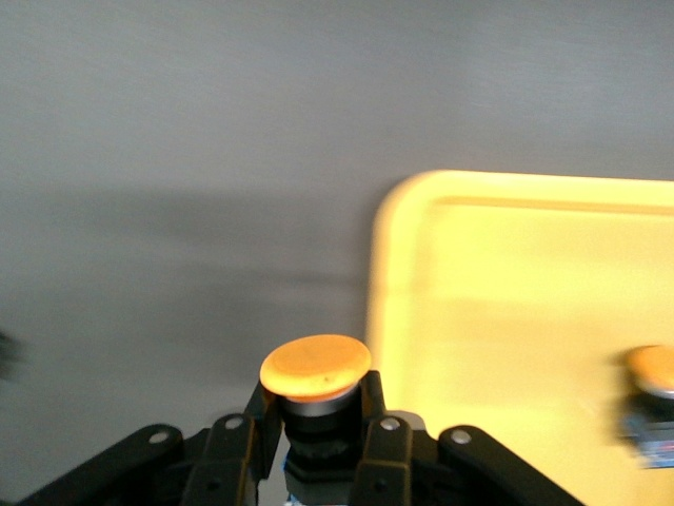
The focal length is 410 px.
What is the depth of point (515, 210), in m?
0.260
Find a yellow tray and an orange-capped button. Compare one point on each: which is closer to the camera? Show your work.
Yellow tray: pixel (405, 244), depth ≈ 24.4 cm
Orange-capped button: pixel (315, 369), depth ≈ 13.6 cm
Compare the depths: 13.6 < 24.4
Answer: orange-capped button
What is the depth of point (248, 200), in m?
0.272
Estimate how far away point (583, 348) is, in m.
0.287
